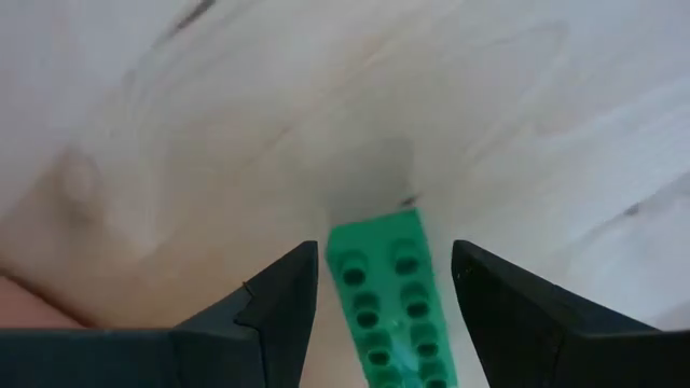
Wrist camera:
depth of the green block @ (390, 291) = 0.134m.
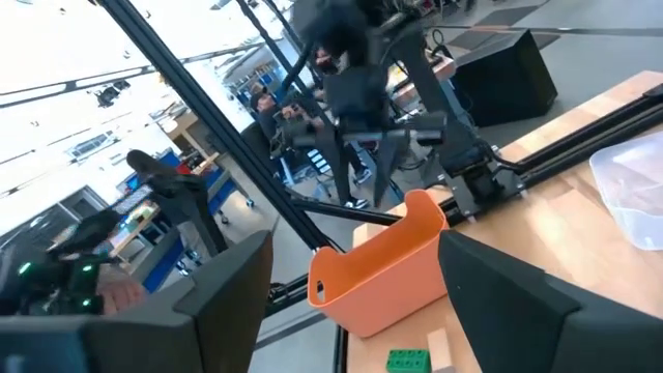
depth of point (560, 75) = 2.646m.
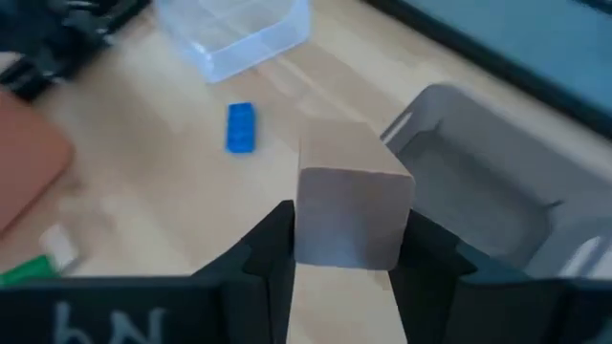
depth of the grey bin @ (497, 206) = 0.334m.
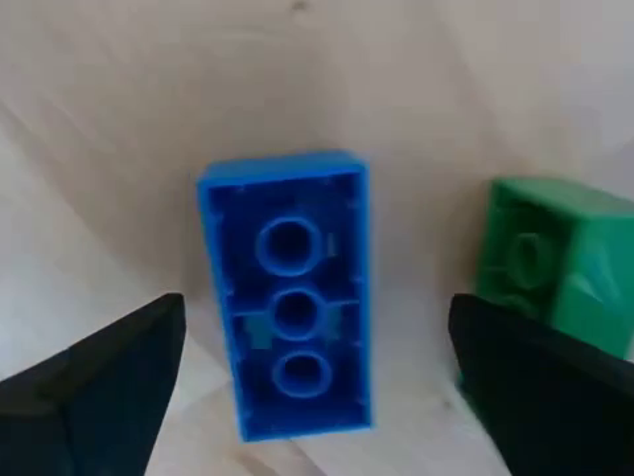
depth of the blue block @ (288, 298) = 0.099m.
